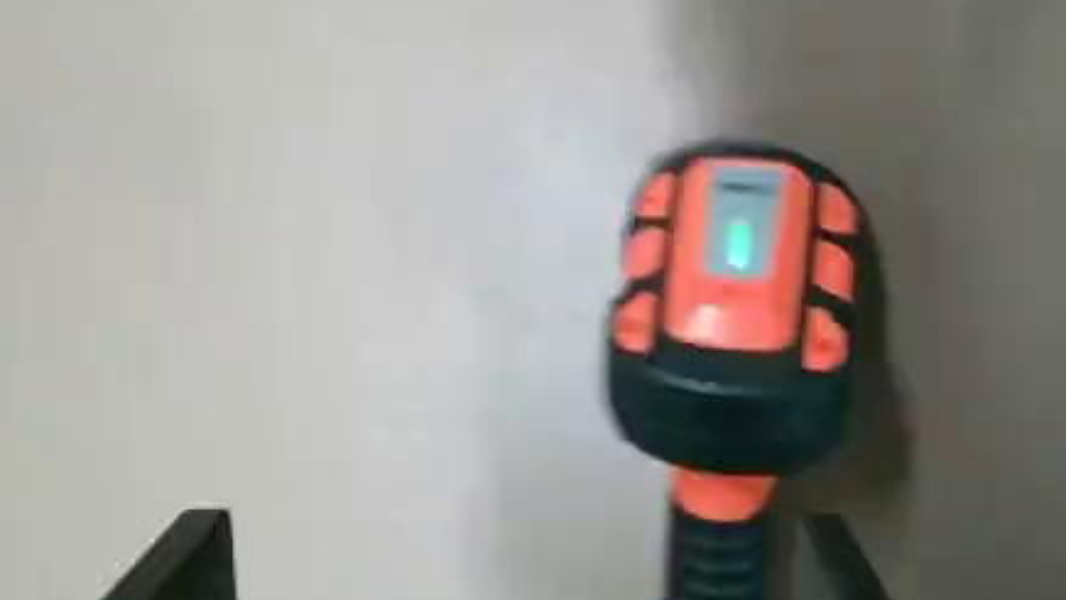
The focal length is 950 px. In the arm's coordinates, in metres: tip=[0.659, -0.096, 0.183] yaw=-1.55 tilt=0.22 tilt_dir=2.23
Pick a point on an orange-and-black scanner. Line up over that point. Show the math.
Orange-and-black scanner: at (748, 248)
Where the gripper would land: (620, 300)
Gap right in the picture ~ 0.034 m
Gap up in the picture ~ 0.015 m
Picture right, in the arm's axes = (cos(yaw), sin(yaw)) = (cos(-1.55), sin(-1.55)) = (0.021, -1.000)
Picture up, in the arm's axes = (-sin(yaw), cos(yaw)) = (1.000, 0.021)
Move = gap right * picture right + gap up * picture up = 0.034 * (0.021, -1.000) + 0.015 * (1.000, 0.021) = (0.016, -0.034) m
Goal = tip + move = (0.659, -0.096) + (0.016, -0.034) = (0.675, -0.130) m
Distance to move = sqrt(0.016**2 + (-0.034)**2) = 0.038 m
Already lined up (within 0.02 m)? 0.038 >= 0.02, so no
